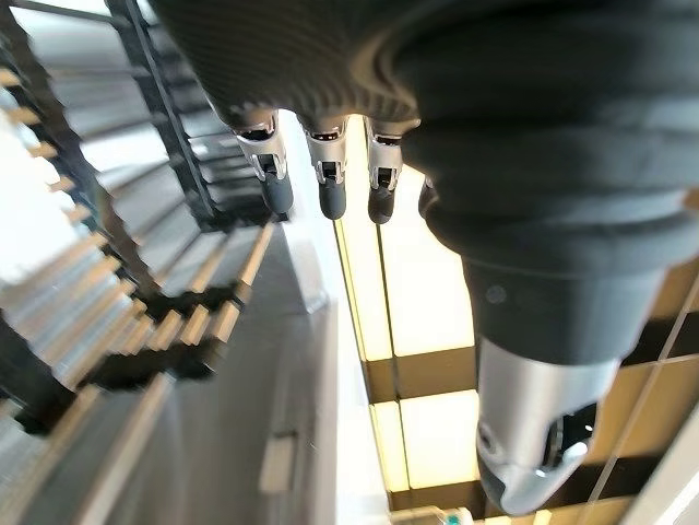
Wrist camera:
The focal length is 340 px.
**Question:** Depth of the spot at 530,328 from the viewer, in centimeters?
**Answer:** Looks like 6.1 cm.

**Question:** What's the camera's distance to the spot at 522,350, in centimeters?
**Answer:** Roughly 6.3 cm.

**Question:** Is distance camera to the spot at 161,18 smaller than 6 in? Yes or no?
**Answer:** Yes

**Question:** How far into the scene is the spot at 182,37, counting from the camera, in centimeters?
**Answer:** 7.2 cm or so.

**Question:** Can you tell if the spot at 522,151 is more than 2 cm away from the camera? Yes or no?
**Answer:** Yes

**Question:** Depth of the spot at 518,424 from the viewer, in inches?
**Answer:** About 2.8 in.

